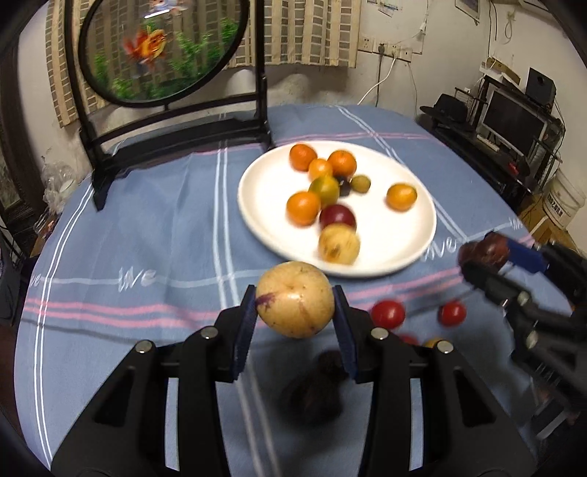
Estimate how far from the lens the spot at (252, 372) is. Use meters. 0.161
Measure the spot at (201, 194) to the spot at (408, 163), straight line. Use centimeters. 35.6
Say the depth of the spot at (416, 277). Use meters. 0.221
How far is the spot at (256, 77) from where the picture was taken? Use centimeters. 31.8
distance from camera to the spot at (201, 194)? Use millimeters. 305
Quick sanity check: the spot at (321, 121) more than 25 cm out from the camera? yes
